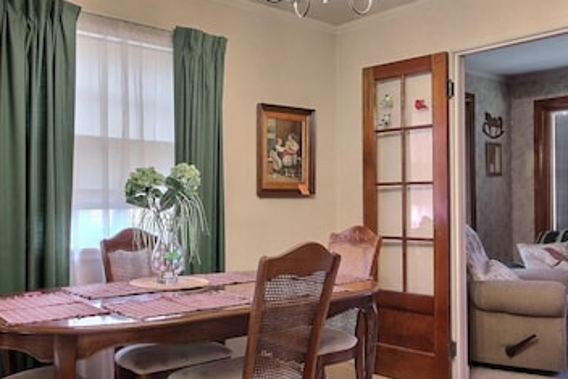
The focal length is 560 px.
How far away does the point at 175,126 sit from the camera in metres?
3.37

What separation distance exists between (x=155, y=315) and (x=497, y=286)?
280 centimetres

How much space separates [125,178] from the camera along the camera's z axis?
3.20m

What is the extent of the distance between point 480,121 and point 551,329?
2732 mm

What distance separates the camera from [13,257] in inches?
106

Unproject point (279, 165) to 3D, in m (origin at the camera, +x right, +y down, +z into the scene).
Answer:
(-0.03, -0.17, 4.00)

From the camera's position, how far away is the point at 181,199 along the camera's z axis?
8.54ft

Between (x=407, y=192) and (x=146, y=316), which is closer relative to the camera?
(x=146, y=316)

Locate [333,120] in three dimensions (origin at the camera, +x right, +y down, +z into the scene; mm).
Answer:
(379, -542, 4372)

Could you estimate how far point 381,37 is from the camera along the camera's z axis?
4.08 m

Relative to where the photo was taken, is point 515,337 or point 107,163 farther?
point 515,337

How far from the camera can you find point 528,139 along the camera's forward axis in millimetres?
6290

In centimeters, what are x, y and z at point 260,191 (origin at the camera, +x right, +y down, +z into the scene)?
(-17, 1, 388)

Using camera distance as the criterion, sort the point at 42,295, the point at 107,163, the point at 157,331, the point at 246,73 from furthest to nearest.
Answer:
the point at 246,73 → the point at 107,163 → the point at 42,295 → the point at 157,331

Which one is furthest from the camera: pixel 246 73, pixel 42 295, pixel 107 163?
pixel 246 73

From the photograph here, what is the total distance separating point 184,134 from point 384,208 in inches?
61.2

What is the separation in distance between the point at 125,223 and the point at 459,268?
6.84ft

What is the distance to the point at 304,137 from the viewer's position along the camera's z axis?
4.16m

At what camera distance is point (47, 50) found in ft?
9.25

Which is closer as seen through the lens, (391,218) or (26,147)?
(26,147)

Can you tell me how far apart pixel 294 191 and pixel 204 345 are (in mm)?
1588

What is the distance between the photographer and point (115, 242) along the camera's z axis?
2.96 metres

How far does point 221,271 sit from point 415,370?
143 centimetres
